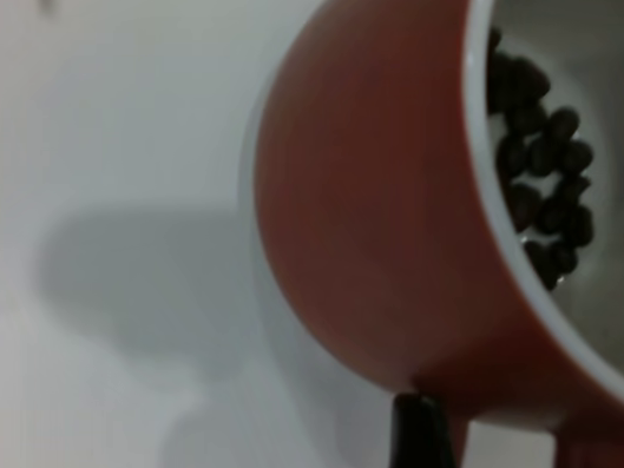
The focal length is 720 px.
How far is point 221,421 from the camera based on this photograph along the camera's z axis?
158 mm

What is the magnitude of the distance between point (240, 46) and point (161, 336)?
6.6 centimetres

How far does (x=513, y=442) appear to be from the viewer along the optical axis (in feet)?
0.593

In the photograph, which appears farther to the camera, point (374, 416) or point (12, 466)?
point (374, 416)

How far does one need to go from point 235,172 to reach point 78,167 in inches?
1.30

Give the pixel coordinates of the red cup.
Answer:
(376, 218)

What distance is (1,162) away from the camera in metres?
0.144

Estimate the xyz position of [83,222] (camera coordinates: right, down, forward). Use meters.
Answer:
(-0.048, -0.002, 0.149)

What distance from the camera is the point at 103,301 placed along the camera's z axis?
150 mm

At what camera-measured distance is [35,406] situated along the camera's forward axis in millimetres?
146

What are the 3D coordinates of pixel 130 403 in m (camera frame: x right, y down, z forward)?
(-0.039, 0.036, 0.152)

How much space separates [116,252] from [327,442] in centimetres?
6.5

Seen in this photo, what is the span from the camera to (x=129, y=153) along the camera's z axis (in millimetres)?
152

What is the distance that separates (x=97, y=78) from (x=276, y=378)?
0.249 feet

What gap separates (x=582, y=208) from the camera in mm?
175

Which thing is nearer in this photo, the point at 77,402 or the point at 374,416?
the point at 77,402

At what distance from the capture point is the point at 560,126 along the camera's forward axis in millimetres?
173
